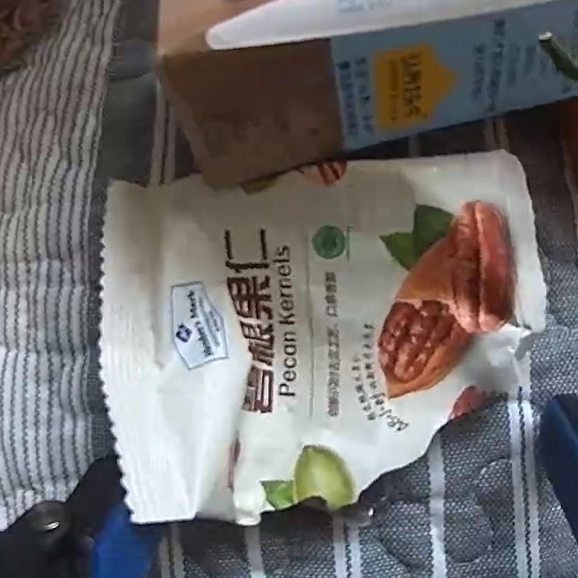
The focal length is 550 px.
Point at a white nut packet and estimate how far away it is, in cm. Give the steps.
Position in the image: (248, 306)
Opposite edges: (307, 167), (339, 506)
Size in the image = sqrt((339 - 307)^2 + (506 - 167)^2) = 341 px
Physical size ≈ 6.9 cm
Depth = focal length * physical size / size in the image = 550 * 6.9 / 341 = 11.1 cm
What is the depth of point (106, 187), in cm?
12.7
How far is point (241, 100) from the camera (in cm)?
9.3
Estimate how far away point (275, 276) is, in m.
0.108
